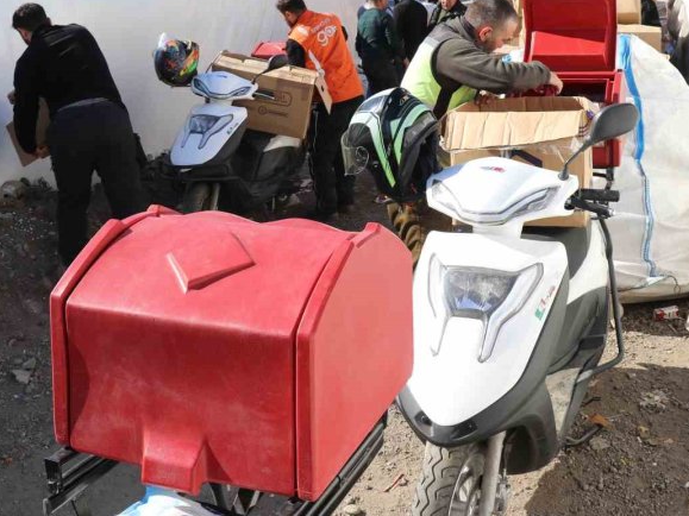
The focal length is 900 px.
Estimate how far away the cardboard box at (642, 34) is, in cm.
727.5
